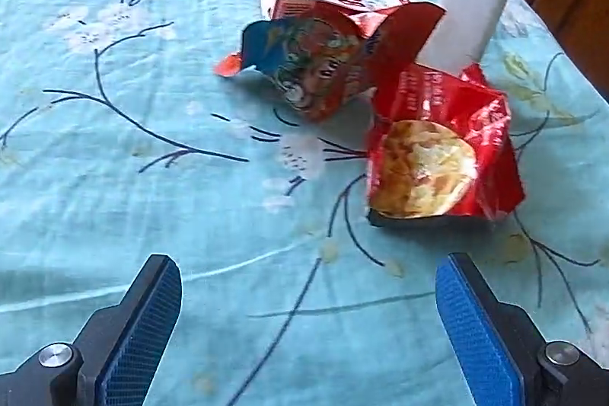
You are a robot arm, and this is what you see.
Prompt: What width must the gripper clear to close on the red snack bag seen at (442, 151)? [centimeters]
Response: 6.0 centimeters

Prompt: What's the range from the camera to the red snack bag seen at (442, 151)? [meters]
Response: 0.195 meters

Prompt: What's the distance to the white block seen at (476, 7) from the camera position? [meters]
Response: 0.231 meters

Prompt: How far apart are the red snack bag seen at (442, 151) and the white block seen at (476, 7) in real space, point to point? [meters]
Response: 0.087 meters

